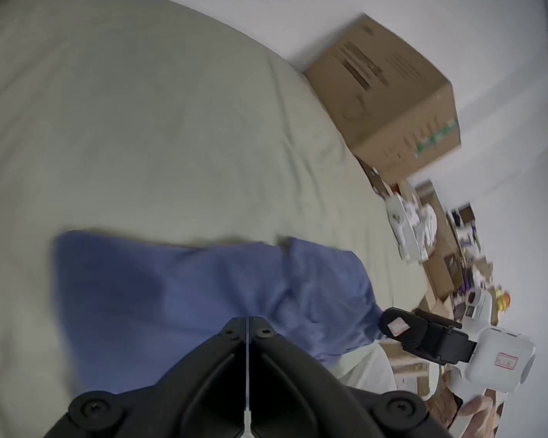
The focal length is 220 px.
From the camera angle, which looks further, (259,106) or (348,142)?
(348,142)

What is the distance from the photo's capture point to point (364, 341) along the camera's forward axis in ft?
0.887

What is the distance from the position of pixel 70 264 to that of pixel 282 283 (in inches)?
7.99

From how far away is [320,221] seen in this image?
387mm

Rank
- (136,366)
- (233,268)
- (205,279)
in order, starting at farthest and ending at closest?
(233,268) > (205,279) > (136,366)

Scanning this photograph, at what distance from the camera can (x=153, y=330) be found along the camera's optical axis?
136 millimetres

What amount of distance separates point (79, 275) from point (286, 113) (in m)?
0.535

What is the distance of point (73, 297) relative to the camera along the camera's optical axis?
4.16 inches

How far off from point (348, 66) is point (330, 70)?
103 millimetres

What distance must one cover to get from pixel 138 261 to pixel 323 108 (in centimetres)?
92.5

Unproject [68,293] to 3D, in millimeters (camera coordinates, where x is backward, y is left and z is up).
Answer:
(-104, 145, -53)

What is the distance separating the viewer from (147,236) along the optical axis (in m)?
0.174

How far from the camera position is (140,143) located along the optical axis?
0.674 feet

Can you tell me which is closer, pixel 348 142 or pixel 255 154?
pixel 255 154

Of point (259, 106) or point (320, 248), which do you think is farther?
point (259, 106)

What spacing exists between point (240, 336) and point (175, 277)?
10.1 centimetres

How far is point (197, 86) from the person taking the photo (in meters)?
0.323

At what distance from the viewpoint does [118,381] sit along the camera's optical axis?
0.329 ft

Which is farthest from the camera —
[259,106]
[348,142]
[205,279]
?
[348,142]

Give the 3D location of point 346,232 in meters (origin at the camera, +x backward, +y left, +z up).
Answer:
(-0.449, -0.152, -0.027)

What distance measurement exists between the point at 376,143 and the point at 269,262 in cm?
77.1

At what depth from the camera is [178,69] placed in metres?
0.314

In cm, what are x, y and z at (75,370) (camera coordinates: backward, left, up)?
(-8.4, 13.3, -10.5)
